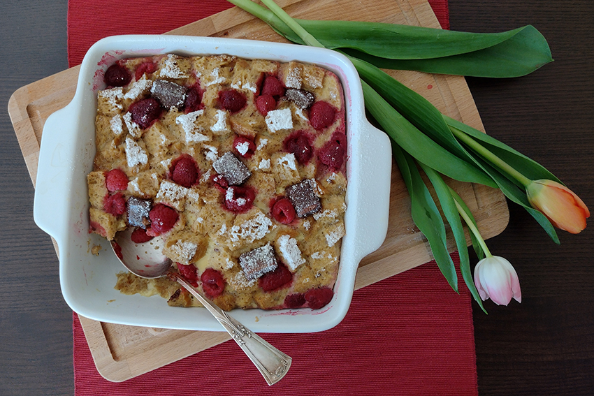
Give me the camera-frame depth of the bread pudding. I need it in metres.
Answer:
0.402 m
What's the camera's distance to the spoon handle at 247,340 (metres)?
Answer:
0.386 m
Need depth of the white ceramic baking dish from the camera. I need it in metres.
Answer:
0.417 m
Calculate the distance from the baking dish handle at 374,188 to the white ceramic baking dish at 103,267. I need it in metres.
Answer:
0.238 m
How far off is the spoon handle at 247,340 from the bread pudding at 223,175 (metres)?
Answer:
0.133 m
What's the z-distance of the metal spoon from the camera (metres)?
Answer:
0.416 m
